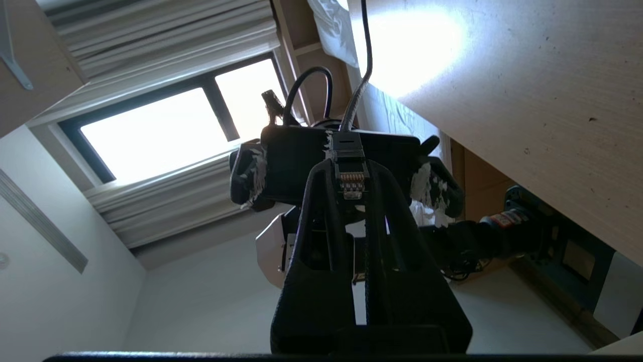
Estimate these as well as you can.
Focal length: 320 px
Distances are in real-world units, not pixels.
Quick check: how far is the point at (x=150, y=74) from the point at (x=152, y=44)? Round it. Spell it out. twenty-one centimetres
depth of the point at (x=163, y=312)
Round it. Spell it out. two hundred forty-four centimetres
What distance separates the point at (x=152, y=44) from the camera? Round it. Spell it out. two hundred twenty-one centimetres
